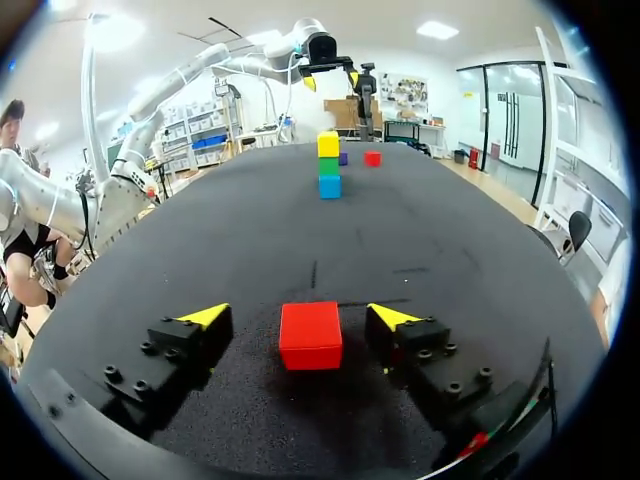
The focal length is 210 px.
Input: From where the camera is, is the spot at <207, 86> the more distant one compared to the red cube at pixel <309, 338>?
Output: Yes.
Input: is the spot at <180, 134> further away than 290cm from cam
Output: Yes.
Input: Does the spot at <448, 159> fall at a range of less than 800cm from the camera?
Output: Yes.
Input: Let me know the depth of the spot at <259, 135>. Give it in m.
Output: 2.200m.
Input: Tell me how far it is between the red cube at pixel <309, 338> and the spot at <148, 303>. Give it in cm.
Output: Close to 15.5cm.
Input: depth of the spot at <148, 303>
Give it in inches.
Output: Close to 5.7in.
